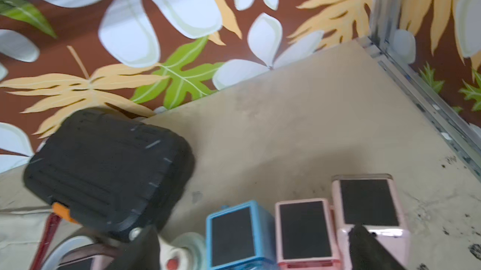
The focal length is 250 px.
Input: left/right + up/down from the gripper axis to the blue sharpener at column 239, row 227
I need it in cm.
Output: 1.3 to the left, 11.9 down
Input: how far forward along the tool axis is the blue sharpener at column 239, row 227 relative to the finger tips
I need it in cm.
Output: 9.7
